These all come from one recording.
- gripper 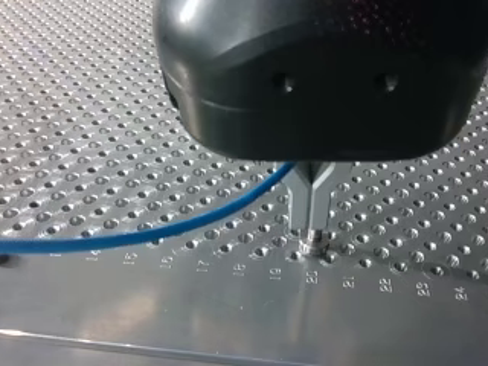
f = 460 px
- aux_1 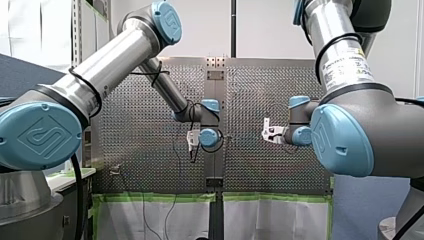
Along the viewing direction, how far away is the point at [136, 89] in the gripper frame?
41.8 centimetres
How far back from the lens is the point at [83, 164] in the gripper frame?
32.7 centimetres
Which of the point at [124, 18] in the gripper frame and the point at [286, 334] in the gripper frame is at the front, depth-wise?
The point at [286, 334] in the gripper frame
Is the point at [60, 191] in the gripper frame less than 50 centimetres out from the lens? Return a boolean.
True
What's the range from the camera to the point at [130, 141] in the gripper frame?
35.1 centimetres
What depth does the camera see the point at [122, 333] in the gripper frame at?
22.0 centimetres
